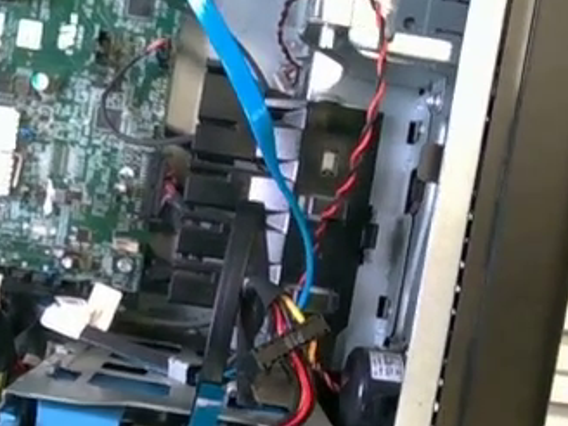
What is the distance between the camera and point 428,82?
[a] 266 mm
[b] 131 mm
a
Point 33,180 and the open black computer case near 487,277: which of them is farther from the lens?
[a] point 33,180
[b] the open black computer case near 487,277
a
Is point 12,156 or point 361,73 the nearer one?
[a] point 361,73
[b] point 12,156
a
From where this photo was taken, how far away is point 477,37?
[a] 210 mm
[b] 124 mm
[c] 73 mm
a
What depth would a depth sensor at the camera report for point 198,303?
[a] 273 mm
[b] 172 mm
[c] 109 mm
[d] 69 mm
a
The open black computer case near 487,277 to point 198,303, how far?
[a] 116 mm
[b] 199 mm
a
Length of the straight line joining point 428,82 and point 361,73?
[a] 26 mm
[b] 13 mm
a
